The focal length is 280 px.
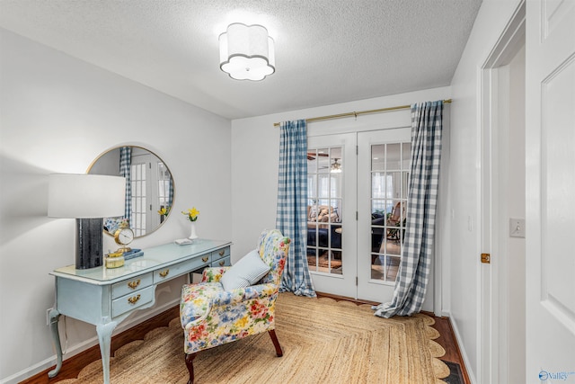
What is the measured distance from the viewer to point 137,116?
111 inches

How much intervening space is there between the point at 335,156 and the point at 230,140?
5.27ft

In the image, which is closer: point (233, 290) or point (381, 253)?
point (233, 290)

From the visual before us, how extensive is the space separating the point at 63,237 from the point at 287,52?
229 cm

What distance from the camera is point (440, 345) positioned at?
95.0 inches

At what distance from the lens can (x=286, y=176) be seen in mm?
3682

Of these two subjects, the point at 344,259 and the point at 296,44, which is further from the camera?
the point at 344,259

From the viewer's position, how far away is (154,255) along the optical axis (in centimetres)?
254

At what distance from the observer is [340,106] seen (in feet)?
11.5

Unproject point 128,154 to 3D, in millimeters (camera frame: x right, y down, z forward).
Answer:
(-1527, -361, 2719)

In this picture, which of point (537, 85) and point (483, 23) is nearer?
point (537, 85)

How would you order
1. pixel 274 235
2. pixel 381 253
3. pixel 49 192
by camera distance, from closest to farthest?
1. pixel 49 192
2. pixel 274 235
3. pixel 381 253

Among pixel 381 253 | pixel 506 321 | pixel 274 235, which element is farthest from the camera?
pixel 381 253

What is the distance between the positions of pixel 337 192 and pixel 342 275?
3.35 feet

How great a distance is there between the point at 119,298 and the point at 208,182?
1.99 meters

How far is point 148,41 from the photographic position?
2066 mm

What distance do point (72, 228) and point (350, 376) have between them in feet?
7.97

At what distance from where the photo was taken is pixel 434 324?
2.80 metres

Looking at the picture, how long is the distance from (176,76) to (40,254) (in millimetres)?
1819

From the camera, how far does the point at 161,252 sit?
2.68 m

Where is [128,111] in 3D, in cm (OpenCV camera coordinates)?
(-153, -77, 272)

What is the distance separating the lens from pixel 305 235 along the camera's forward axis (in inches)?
141

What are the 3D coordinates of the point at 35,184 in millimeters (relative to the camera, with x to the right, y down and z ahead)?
(-1824, -52, 2055)
